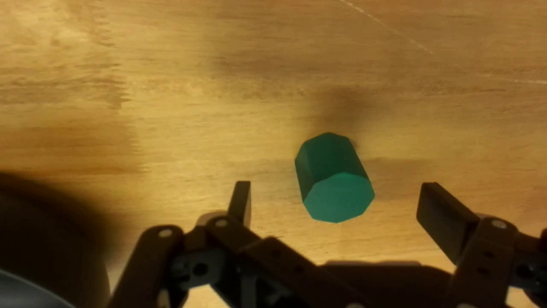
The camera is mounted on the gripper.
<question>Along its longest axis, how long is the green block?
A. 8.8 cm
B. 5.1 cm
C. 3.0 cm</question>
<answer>B</answer>
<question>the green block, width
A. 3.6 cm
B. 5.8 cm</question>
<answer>A</answer>
